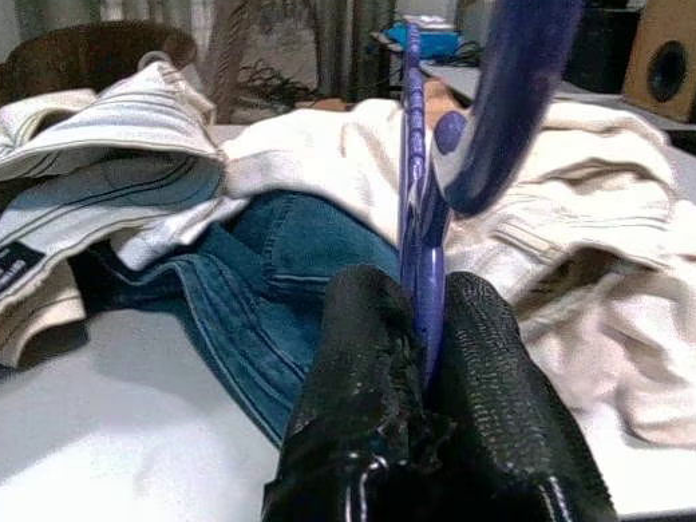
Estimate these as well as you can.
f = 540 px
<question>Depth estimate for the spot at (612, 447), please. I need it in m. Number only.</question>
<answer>0.282</answer>
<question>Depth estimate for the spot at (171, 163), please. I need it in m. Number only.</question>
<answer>0.370</answer>
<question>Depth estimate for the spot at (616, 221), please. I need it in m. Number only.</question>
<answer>0.319</answer>
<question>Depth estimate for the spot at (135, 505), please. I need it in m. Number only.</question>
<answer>0.247</answer>
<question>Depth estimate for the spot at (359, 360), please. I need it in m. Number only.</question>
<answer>0.064</answer>
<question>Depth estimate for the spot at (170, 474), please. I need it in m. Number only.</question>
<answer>0.262</answer>
